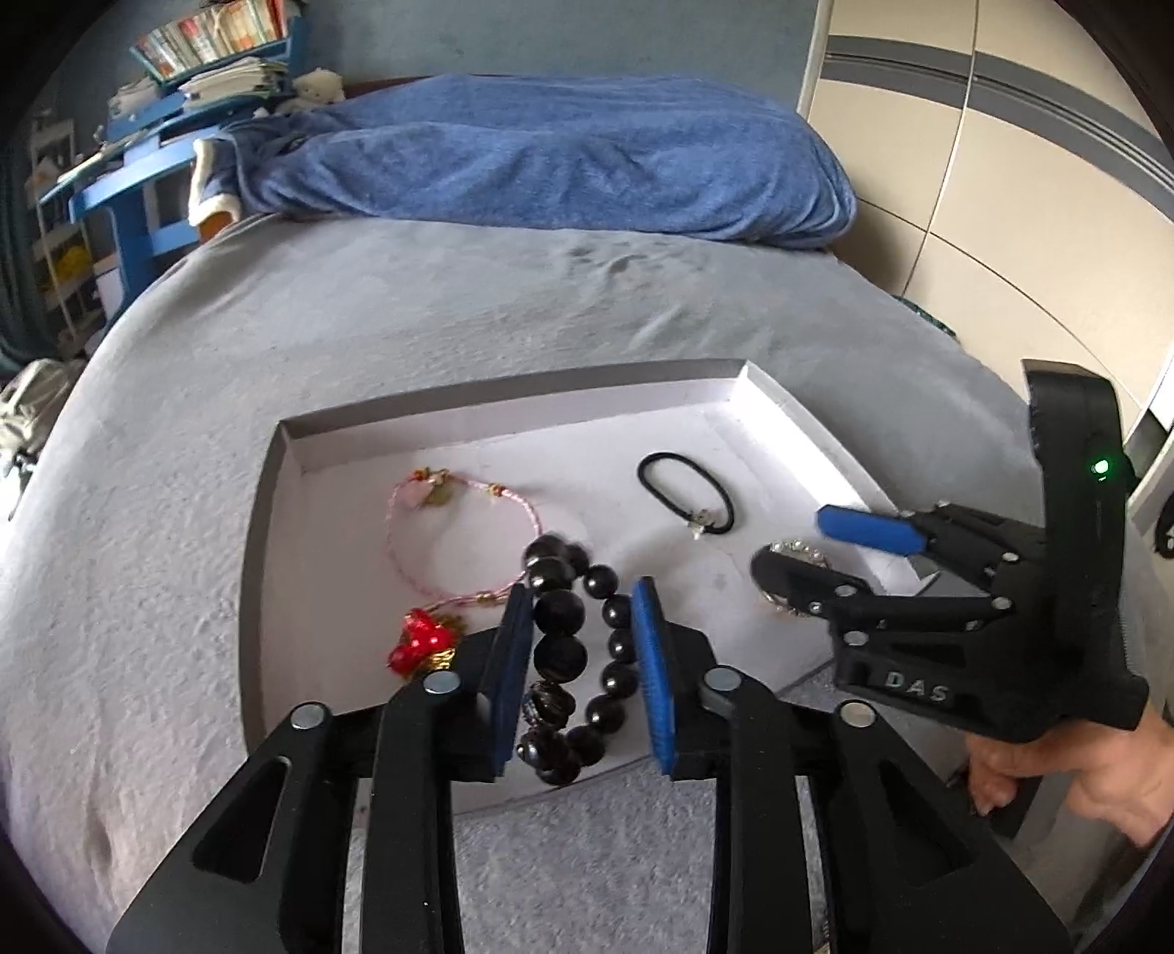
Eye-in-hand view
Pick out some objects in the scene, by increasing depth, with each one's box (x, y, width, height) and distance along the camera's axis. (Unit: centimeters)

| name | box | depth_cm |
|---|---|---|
| pink braided bracelet | [385, 468, 158, 145] | 17.7 |
| blue blanket | [192, 76, 664, 173] | 71.7 |

